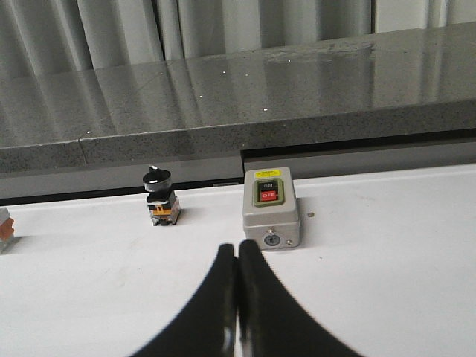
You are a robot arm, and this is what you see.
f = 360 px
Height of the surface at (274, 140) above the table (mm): 67
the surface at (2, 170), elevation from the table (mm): 64
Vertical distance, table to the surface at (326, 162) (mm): 21
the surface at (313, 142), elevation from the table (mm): 59
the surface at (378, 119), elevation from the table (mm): 81
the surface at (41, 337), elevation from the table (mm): 0
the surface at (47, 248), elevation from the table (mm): 0
